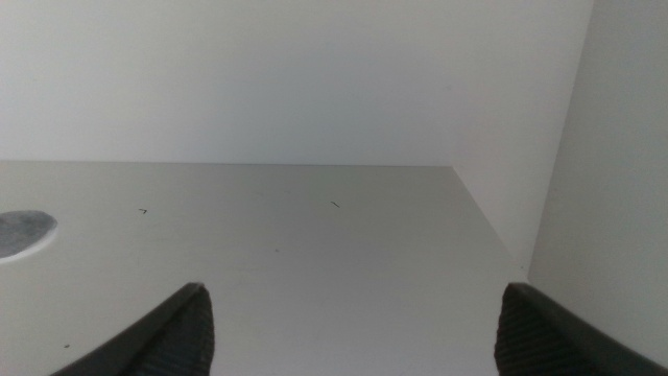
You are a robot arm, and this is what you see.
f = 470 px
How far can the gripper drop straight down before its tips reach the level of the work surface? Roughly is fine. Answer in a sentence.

The drop is 18 centimetres.

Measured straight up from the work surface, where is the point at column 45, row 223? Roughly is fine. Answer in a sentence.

Its height is 0 centimetres.

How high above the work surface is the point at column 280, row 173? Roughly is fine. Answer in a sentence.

It's 0 centimetres up.

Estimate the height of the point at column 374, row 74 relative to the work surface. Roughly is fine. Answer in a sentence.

Its height is 13 centimetres.

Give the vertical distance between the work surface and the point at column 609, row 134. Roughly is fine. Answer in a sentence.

It's 9 centimetres up.

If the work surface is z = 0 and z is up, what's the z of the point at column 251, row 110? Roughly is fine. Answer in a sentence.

It's 7 centimetres up.

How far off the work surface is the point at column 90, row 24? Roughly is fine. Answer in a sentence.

Its height is 18 centimetres.

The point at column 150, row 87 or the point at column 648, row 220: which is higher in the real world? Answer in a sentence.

The point at column 150, row 87 is higher.

